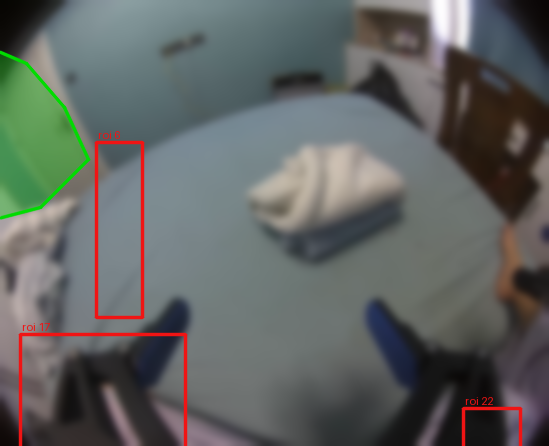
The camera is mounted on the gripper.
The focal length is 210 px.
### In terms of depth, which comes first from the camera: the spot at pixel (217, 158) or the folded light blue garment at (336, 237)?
the folded light blue garment at (336, 237)

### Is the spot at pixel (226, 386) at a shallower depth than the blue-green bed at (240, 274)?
yes

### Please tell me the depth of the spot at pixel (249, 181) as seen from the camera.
62.9 centimetres

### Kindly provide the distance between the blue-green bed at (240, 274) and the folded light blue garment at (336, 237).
22.6 centimetres

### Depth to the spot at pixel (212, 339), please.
40.1 centimetres

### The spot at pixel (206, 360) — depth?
37.7 centimetres

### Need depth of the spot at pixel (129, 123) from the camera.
126.6 centimetres

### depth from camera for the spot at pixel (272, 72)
137.0 centimetres

